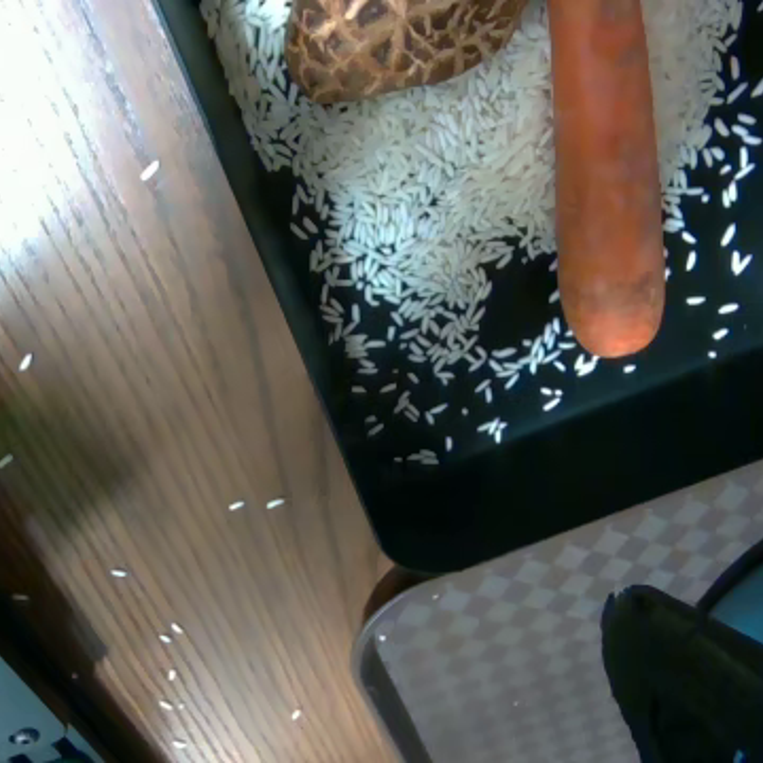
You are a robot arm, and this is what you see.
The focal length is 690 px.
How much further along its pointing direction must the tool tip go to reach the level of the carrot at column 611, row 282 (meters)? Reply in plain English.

Along where the gripper points, the separation between its tips and the carrot at column 611, row 282 is 0.114 m.

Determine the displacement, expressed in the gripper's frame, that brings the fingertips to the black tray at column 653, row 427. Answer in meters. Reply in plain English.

Measured from the fingertips in the end effector's frame, the black tray at column 653, row 427 lies 0.133 m to the right, 0.049 m down and 0.141 m forward.

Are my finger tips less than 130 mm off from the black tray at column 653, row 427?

No.

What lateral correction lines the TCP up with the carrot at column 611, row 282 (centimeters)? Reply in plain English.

Laterally, the carrot at column 611, row 282 lies away from the gripper tips by 9.3 cm to the right.

